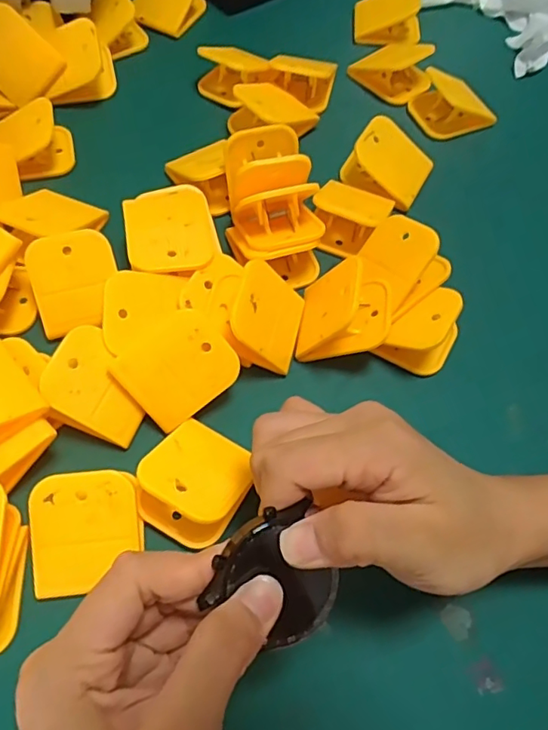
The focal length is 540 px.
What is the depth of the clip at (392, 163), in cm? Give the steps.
Endpoints: (354, 143), (424, 183)
Physical span ≈ 5.4 cm
Span in the image = √((424 - 354)² + (183 - 143)²) = 81 px
Distance from the camera = focal length · physical span / span in the image = 540 · 5.4 / 81 = 36.0 cm
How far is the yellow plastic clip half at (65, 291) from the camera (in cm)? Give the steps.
Endpoints: (63, 233), (90, 325)
Physical span ≈ 5.4 cm
Span in the image = √((90 - 63)² + (325 - 233)²) = 96 px
Distance from the camera = focal length · physical span / span in the image = 540 · 5.4 / 96 = 30.4 cm
